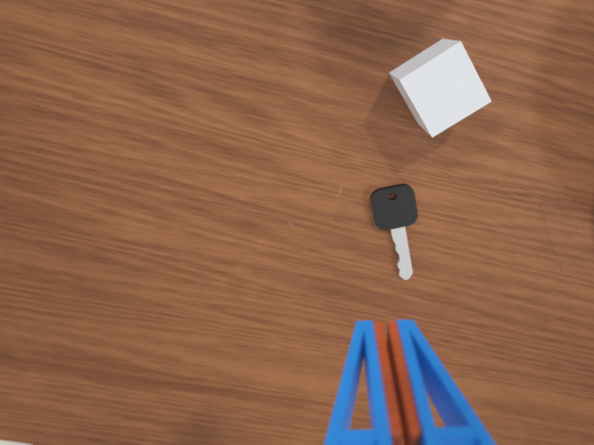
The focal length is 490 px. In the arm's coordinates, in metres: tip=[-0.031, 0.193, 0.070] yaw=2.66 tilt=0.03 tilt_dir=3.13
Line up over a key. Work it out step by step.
Key: at (396, 220)
Going straight down, the gripper lands at: (341, 155)
Gap right in the picture ≈ 0.024 m
Gap up in the picture ≈ -0.031 m
Picture right, in the arm's axes = (cos(yaw), sin(yaw)) = (cos(2.66), sin(2.66)) = (-0.886, 0.463)
Picture up, in the arm's axes = (-sin(yaw), cos(yaw)) = (-0.463, -0.886)
Move = gap right * picture right + gap up * picture up = 0.024 * (-0.886, 0.463) + (-0.031) * (-0.463, -0.886) = (-0.007, 0.039) m
Target = tip + move = (-0.031, 0.193) + (-0.007, 0.039) = (-0.038, 0.232) m
Distance to move = sqrt((-0.007)^2 + 0.039^2) = 0.040 m
Lined up before the move (within 0.02 m)? 0.040 >= 0.02, so no
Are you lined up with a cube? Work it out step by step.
Cube: at (440, 86)
Going straight down, the gripper lands at: (341, 155)
Gap right in the picture ≈ 0.036 m
Gap up in the picture ≈ 0.033 m
Picture right, in the arm's axes = (cos(yaw), sin(yaw)) = (cos(2.66), sin(2.66)) = (-0.886, 0.463)
Picture up, in the arm's axes = (-sin(yaw), cos(yaw)) = (-0.463, -0.886)
Move = gap right * picture right + gap up * picture up = 0.036 * (-0.886, 0.463) + 0.033 * (-0.463, -0.886) = (-0.047, -0.013) m
Target = tip + move = (-0.031, 0.193) + (-0.047, -0.013) = (-0.078, 0.180) m
Distance to move = sqrt((-0.047)^2 + (-0.013)^2) = 0.049 m
Lined up (within 0.02 m)? 0.049 >= 0.02, so no
